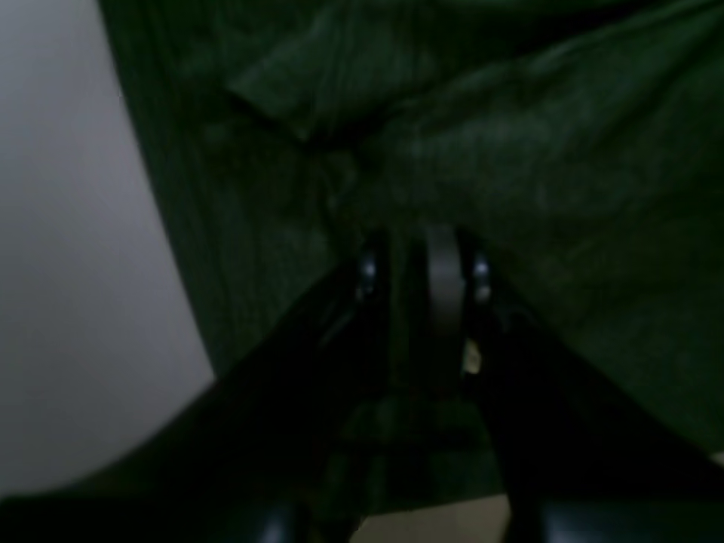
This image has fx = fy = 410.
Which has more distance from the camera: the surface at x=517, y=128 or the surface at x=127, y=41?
surface at x=127, y=41
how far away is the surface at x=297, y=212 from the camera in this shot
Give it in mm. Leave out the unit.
147
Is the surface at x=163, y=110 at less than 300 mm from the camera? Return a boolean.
true
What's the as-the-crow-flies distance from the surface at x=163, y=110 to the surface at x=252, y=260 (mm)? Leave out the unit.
62
